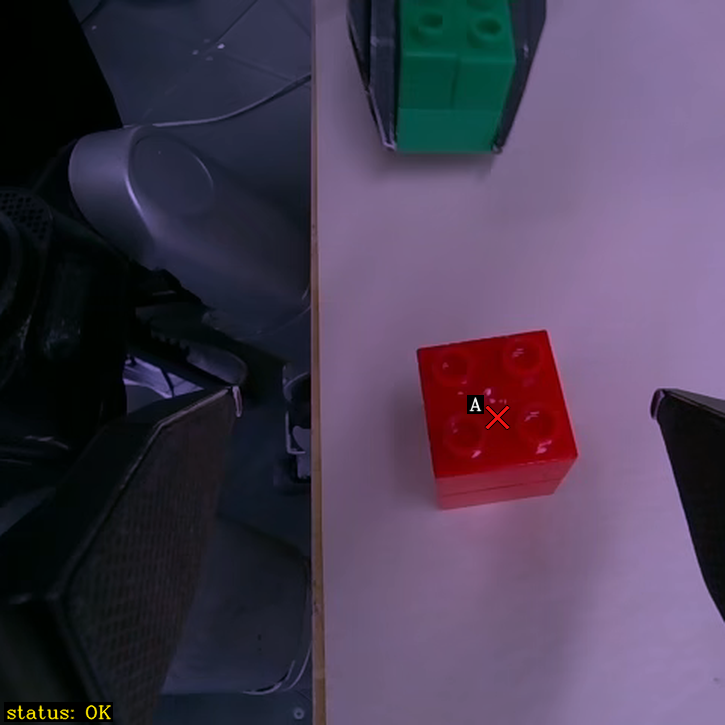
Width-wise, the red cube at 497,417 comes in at 30 millimetres.
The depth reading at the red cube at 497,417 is 128 millimetres.
